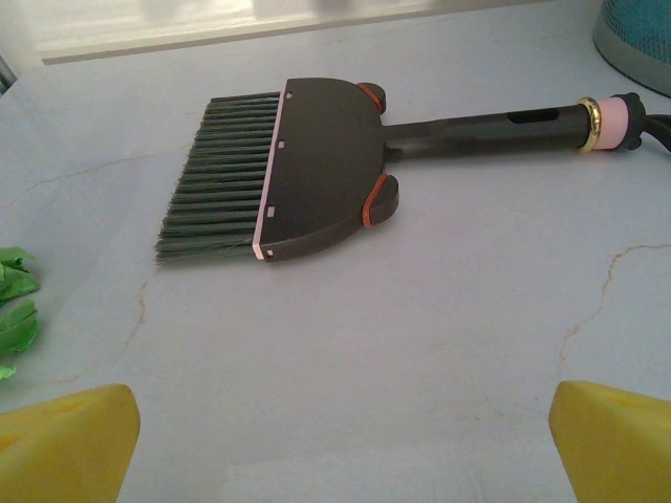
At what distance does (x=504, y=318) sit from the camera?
171mm

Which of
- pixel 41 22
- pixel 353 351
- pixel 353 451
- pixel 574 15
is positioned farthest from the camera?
pixel 41 22

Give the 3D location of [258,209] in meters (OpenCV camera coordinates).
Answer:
(-0.040, -0.021, 0.211)

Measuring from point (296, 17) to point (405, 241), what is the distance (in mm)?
291

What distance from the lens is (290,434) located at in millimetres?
149

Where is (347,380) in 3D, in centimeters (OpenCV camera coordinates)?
(0.4, 5.1, 16.0)

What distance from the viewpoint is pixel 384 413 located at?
151 millimetres

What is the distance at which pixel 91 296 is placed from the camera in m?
0.20

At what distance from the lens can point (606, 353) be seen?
15.7 cm

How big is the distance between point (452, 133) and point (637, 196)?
99 mm

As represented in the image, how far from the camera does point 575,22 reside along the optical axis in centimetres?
34.0

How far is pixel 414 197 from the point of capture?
0.22m

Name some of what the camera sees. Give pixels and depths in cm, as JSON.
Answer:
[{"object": "hand brush", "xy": [304, 168], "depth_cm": 21.9}]

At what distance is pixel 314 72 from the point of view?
12.85 inches

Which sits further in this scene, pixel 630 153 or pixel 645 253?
pixel 630 153

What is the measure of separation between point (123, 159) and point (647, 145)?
1.060 ft

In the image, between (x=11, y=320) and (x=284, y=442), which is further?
(x=11, y=320)

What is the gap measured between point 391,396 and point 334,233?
0.08 metres
